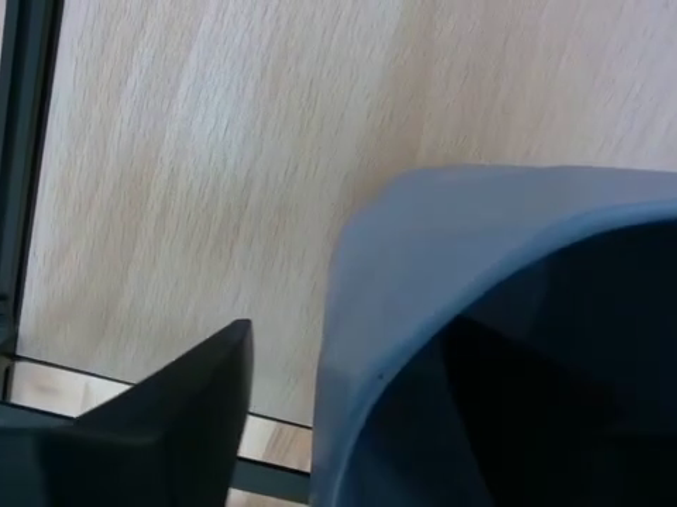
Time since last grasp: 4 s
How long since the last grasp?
The last grasp was 4 s ago.
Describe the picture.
A blue-grey, rounded container with a dark interior sits over a light wood-grain surface with dark edging, with black gripper fingers near the bottom.
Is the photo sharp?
No, it is rather soft, and the black parts near the bottom are blurry.
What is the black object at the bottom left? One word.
Gripper
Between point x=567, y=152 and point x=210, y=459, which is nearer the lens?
point x=210, y=459
